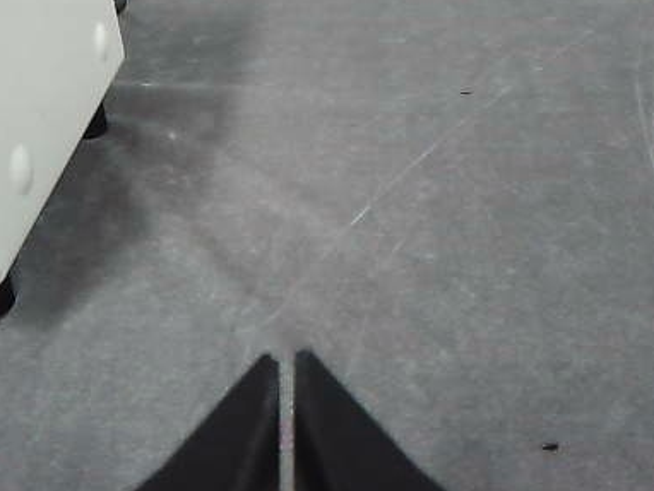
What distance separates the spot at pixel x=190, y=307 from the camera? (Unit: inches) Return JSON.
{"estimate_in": 12.1}
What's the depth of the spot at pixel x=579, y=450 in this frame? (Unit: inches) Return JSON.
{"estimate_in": 9.9}
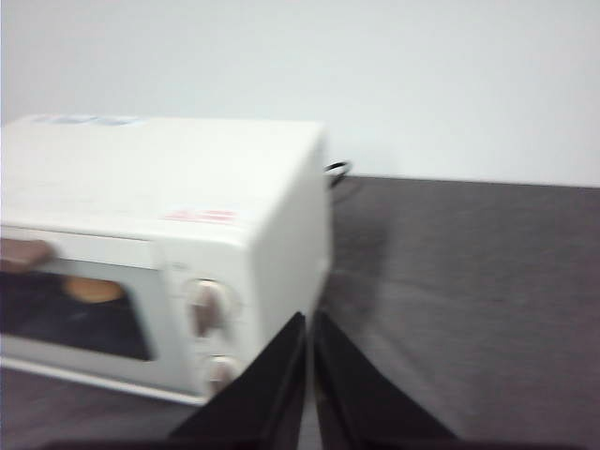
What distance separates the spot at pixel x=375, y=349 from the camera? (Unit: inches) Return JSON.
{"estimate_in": 17.1}
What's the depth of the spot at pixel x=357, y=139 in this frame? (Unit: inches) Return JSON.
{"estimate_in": 28.4}
